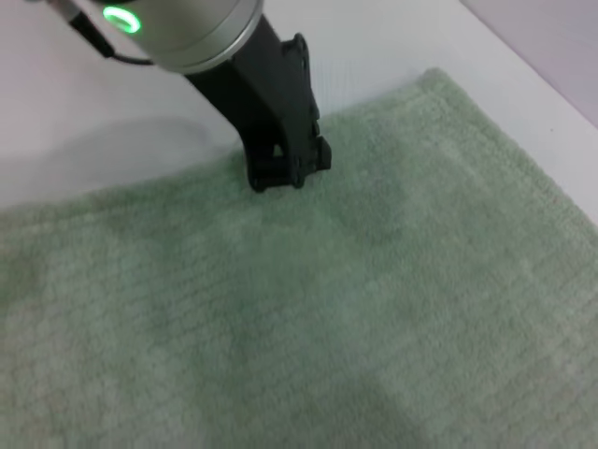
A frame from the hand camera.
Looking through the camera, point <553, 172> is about 0.42 m away.
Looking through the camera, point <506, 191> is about 0.39 m away.
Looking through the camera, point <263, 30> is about 0.25 m away.
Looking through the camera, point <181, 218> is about 0.33 m away.
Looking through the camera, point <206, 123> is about 0.38 m away.
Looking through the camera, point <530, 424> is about 0.30 m away.
